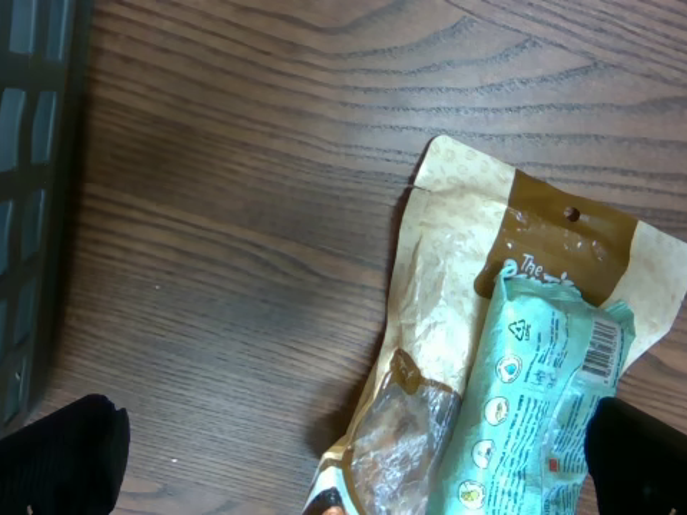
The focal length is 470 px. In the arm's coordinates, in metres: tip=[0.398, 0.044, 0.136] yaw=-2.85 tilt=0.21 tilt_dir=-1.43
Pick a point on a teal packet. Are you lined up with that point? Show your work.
Teal packet: at (557, 341)
Spot straight below the gripper: (331, 255)
Offset right in the picture ≈ 0.099 m
Offset up in the picture ≈ -0.029 m
Picture right, in the arm's axes = (cos(yaw), sin(yaw)) = (cos(-2.85), sin(-2.85)) = (-0.958, -0.287)
Picture up, in the arm's axes = (-sin(yaw), cos(yaw)) = (0.287, -0.958)
Move = offset right * picture right + offset up * picture up = 0.099 * (-0.958, -0.287) + (-0.029) * (0.287, -0.958) = (-0.103, -0.001) m
Goal = tip + move = (0.398, 0.044) + (-0.103, -0.001) = (0.295, 0.043) m
Distance to move = sqrt((-0.103)^2 + (-0.001)^2) = 0.103 m
Lined up (within 0.02 m)? 0.103 >= 0.02, so no
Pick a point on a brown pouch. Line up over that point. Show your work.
Brown pouch: at (490, 221)
Spot straight below the gripper: (331, 255)
Offset right in the picture ≈ 0.072 m
Offset up in the picture ≈ 0.021 m
Picture right, in the arm's axes = (cos(yaw), sin(yaw)) = (cos(-2.85), sin(-2.85)) = (-0.958, -0.287)
Picture up, in the arm's axes = (-sin(yaw), cos(yaw)) = (0.287, -0.958)
Move = offset right * picture right + offset up * picture up = 0.072 * (-0.958, -0.287) + 0.021 * (0.287, -0.958) = (-0.063, -0.041) m
Goal = tip + move = (0.398, 0.044) + (-0.063, -0.041) = (0.335, 0.003) m
Distance to move = sqrt((-0.063)^2 + (-0.041)^2) = 0.075 m
Already lined up (within 0.02 m)? 0.075 >= 0.02, so no
